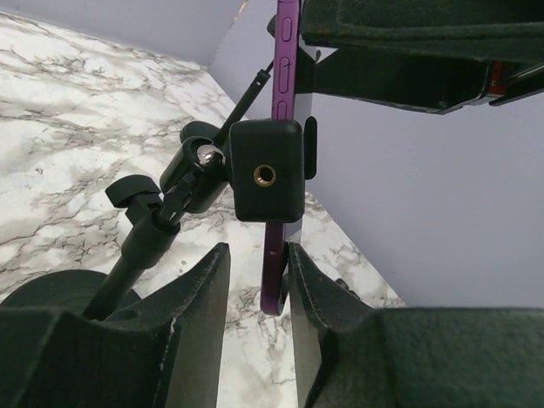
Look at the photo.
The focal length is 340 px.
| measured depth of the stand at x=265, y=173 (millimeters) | 119 |
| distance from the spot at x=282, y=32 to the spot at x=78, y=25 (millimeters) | 589 |
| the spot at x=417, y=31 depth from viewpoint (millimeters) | 101 |
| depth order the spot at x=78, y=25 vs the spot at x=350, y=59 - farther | spot at x=78, y=25 |
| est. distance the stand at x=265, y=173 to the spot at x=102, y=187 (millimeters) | 306 |
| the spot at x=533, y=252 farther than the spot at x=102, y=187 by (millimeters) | 165 |
